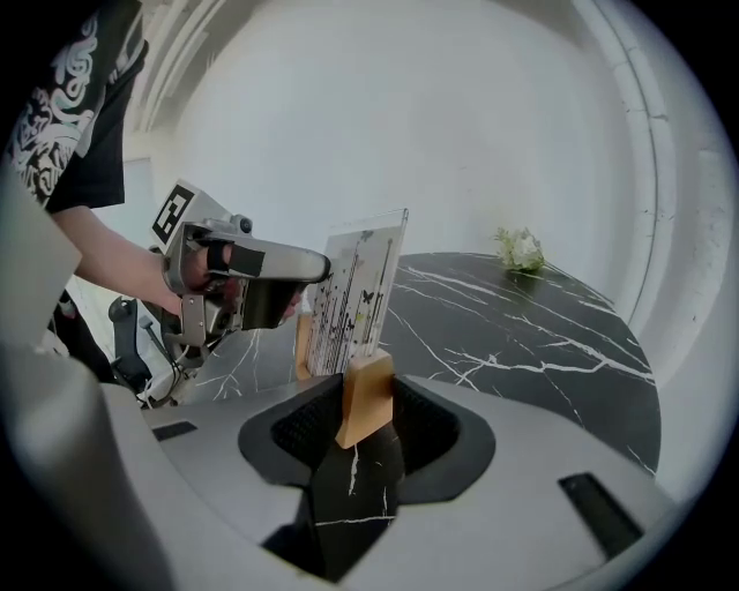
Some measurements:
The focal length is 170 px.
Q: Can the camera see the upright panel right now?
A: yes
